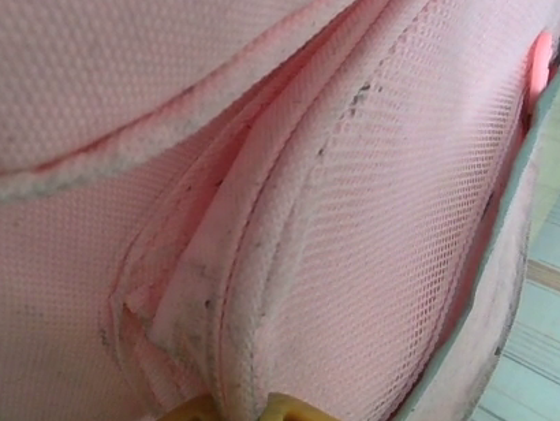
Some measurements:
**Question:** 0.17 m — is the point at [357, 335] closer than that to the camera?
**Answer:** Yes

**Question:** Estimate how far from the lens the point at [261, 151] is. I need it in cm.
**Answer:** 8.2 cm, roughly.

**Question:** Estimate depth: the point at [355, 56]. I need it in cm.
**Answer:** Somewhere near 8.8 cm.

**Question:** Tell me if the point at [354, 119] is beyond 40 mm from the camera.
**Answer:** Yes

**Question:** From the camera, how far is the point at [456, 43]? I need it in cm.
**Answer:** About 10.7 cm.

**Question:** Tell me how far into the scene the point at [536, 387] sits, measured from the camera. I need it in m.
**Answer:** 0.676 m, roughly.

